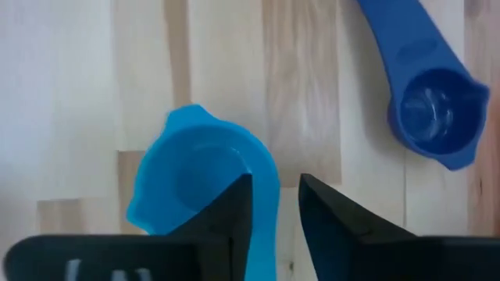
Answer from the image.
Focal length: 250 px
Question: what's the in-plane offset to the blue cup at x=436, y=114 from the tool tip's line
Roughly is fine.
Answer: 10 cm to the right, 2 cm up

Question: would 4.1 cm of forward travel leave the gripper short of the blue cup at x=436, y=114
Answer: yes

